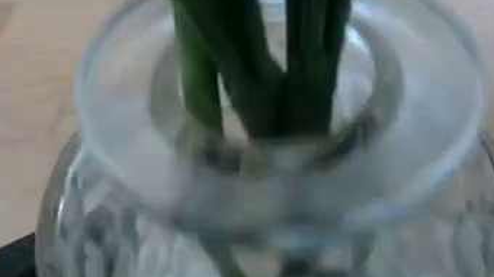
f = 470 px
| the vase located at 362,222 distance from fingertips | 3 centimetres |
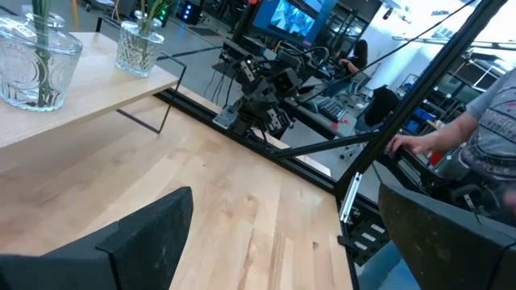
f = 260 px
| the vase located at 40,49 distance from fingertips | 29 centimetres |
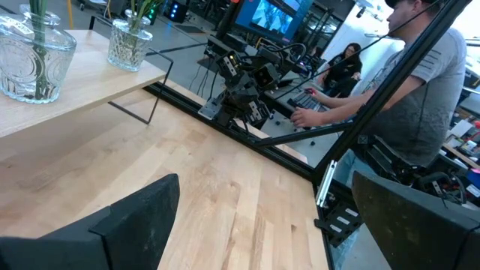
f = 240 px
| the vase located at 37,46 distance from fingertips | 29 centimetres |
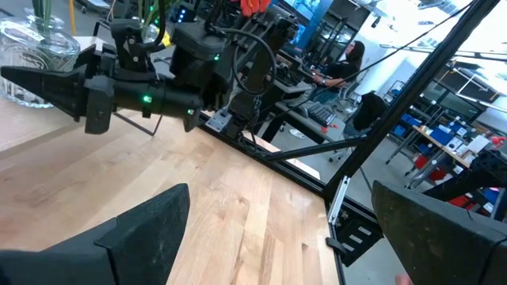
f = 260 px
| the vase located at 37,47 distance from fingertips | 30 centimetres |
